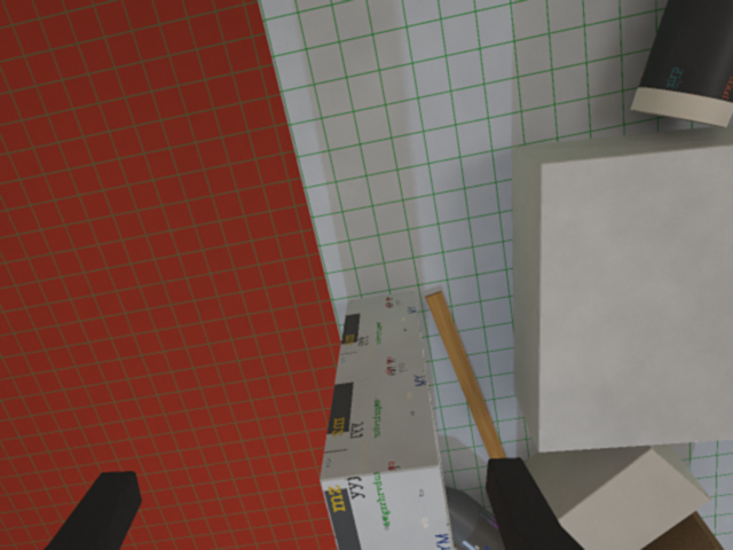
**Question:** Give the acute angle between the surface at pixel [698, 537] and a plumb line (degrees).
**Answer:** 1°.

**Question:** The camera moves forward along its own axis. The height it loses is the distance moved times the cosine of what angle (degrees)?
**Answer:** 21°.

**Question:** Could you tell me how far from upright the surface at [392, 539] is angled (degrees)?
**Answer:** 90°.

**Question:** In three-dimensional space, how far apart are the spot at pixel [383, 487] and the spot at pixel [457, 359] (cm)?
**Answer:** 23.3 cm.

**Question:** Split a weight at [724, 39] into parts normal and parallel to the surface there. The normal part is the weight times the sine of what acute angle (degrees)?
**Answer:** 80°.

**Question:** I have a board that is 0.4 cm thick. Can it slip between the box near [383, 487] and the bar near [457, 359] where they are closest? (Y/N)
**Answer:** Y.

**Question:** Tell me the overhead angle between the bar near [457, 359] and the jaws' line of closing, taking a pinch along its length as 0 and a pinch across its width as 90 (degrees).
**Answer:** 69°.

